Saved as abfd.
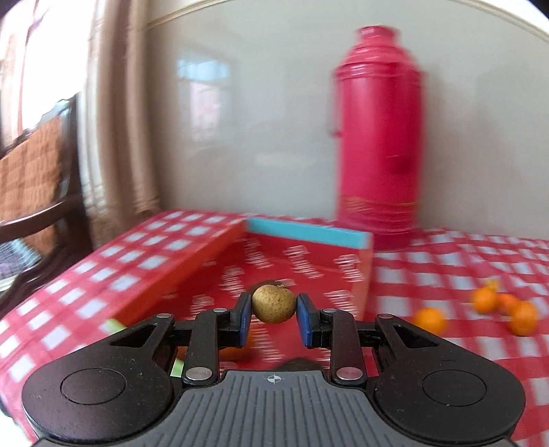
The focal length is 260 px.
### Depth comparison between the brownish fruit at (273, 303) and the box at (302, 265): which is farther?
box

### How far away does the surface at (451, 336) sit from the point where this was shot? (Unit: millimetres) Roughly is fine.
205

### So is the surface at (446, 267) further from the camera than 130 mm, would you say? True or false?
true

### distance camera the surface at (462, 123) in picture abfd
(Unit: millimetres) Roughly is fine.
380

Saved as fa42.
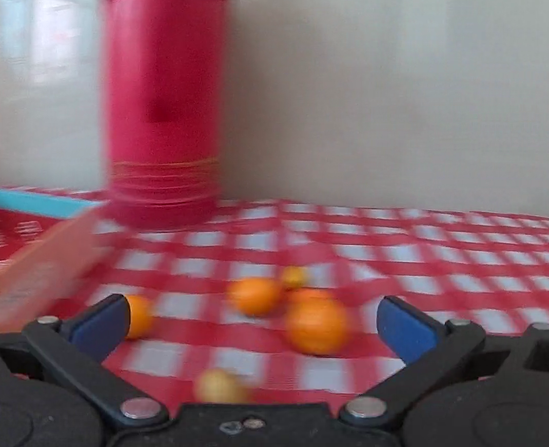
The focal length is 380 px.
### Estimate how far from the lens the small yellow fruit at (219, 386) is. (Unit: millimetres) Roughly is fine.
195

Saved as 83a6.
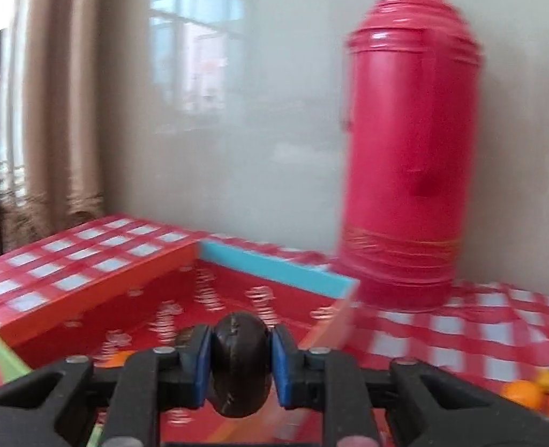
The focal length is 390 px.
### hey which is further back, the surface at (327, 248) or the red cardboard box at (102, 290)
surface at (327, 248)

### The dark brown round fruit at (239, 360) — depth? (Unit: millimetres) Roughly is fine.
114

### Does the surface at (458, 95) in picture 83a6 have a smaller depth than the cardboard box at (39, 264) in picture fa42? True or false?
false

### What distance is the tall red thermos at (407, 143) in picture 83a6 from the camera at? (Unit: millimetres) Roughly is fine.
365

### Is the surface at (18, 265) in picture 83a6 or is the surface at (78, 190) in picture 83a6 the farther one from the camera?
surface at (78, 190) in picture 83a6

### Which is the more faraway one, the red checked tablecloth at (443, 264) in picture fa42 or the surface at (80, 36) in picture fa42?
surface at (80, 36) in picture fa42

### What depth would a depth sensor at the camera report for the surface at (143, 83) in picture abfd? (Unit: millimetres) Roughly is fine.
499

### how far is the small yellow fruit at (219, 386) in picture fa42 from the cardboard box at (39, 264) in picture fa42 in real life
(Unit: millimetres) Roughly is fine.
169

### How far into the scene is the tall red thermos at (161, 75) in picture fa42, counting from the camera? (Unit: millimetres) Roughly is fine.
357

